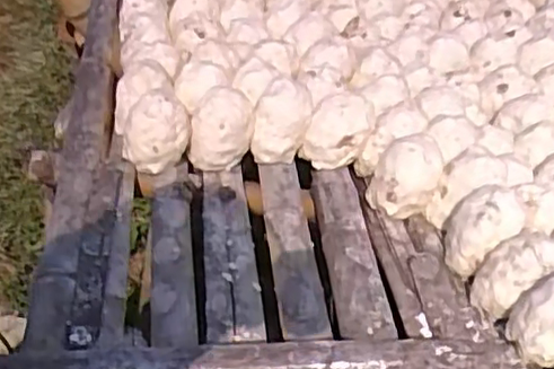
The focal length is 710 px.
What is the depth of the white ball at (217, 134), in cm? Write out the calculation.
Opposite edges: (220, 87), (220, 171)
True size ≈ 11.3 cm
Size in pixels = 171 - 87 = 84 px
Distance from the camera = focal length · true size / size in pixels = 710 · 11.3 / 84 = 95.5 cm
